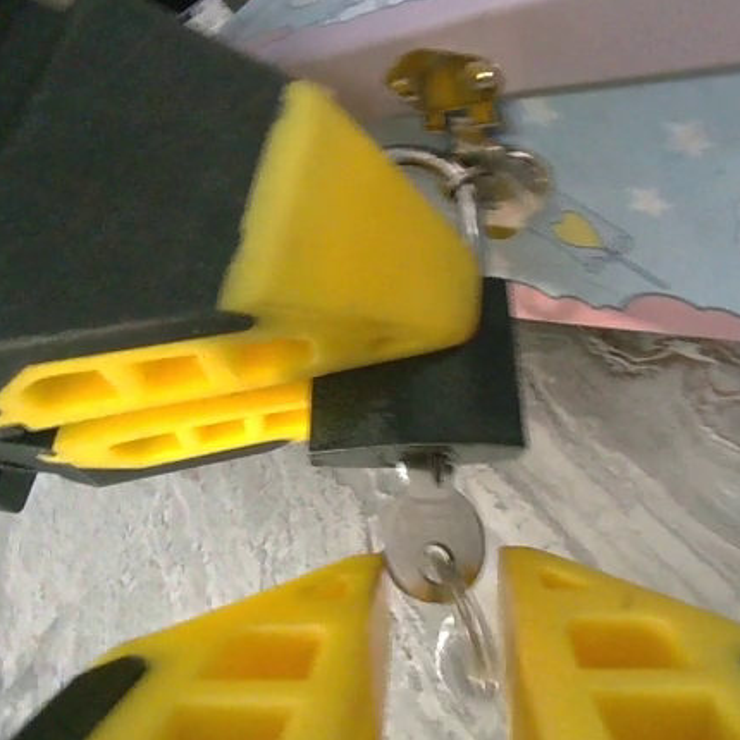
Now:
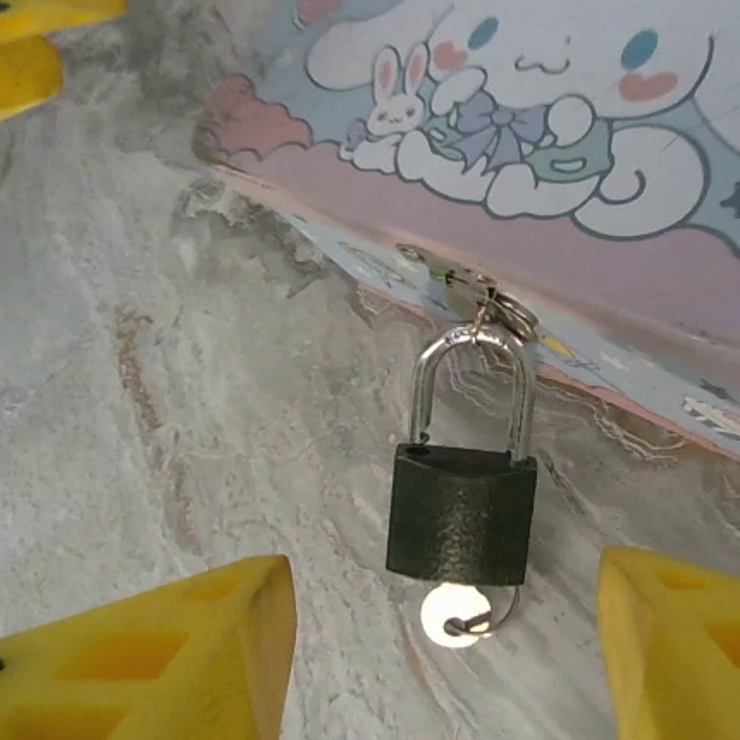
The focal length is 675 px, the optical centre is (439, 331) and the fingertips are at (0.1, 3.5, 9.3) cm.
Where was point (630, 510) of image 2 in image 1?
[605, 417]
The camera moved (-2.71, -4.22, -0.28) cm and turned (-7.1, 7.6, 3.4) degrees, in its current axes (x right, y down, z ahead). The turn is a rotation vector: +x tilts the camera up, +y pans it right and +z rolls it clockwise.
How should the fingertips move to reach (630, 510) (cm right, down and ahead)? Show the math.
Match in image 1: (605, 417)
Lens distortion: small
Without the rotation = (605, 417) rotated by (7.1, -7.6, -3.4) degrees = (514, 325)
Parallax in y = 325 − 510 = -185 px
Pixels from centre = 325 − 331 = -6 px
Depth = (focal length × move down − pixels from centre × move ahead) ÷ parallax = (675 × (-4.22) − (-6) × (-0.28)) ÷ (-185) = (-2848.5 − 1.68) ÷ (-185) = -2850.18 ÷ (-185) = 15.4 cm
Right of the camera = (x − centre x) × depth ÷ focal length = (630 − 439) × 15.4 ÷ 675 = 4.4 cm
Down from the camera = (y − centre y) × depth ÷ focal length = (510 − 331) × 15.4 ÷ 675 = 4.1 cm
Offset = (right, down, depth) − fingertips = (4.4, 4.1, 15.4) − (0.1, 3.5, 9.3) = (4.3, 0.6, 6.1) cm
Between the fingers? no
